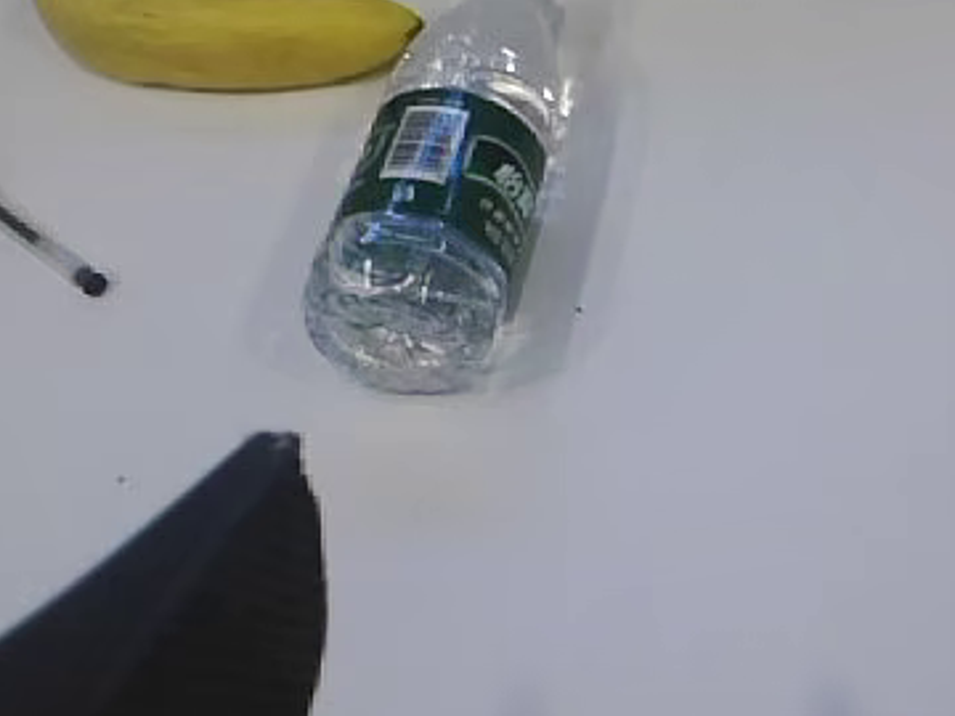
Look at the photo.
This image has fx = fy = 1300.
1. If the robot clears objects from left to right in the image, which does it pick first, the bottle @ x=420, y=266 or the banana @ x=184, y=35?
the banana
2. With 12 o'clock as straight ahead, which is closer to the direction of the banana @ x=184, y=35 for a viewer at the camera looking where it looks: 3 o'clock or 9 o'clock?
9 o'clock
